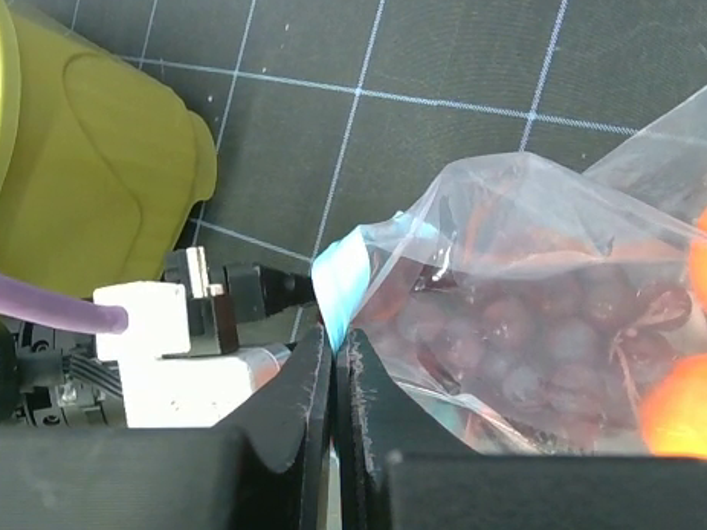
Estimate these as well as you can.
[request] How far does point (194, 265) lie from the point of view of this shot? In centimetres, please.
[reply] 21.3
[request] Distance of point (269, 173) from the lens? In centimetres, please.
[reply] 39.7
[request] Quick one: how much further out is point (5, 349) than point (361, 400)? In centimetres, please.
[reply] 8.6
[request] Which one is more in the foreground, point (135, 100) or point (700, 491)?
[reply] point (700, 491)
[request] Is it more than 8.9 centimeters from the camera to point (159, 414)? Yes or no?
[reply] yes
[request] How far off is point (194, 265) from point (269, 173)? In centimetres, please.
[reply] 19.3
